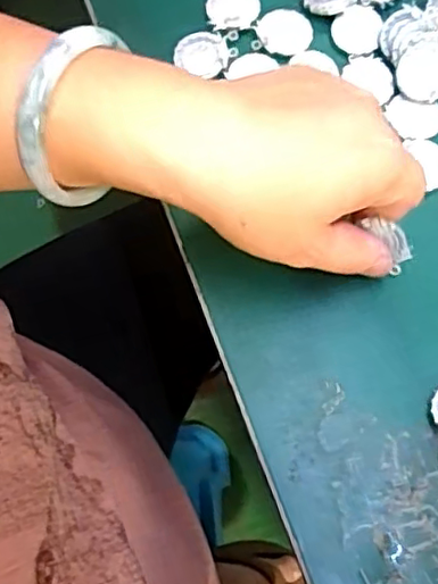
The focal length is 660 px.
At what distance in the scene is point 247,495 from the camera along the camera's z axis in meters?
0.96

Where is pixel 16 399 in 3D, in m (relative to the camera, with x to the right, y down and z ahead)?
(-0.070, 0.038, 0.232)

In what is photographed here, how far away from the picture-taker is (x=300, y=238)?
264mm

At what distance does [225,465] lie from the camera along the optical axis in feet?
3.16

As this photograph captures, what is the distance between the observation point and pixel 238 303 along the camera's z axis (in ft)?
1.03

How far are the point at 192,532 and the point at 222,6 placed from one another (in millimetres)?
287

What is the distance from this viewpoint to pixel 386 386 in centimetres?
30.0

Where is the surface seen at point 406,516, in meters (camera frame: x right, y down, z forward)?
(0.083, 0.100, 0.281)

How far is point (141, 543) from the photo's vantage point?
305mm

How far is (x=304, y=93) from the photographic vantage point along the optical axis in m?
0.26

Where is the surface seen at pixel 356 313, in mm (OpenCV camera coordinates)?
(66, 11, 314)

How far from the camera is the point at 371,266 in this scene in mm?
296

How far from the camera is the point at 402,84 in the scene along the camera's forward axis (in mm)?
346
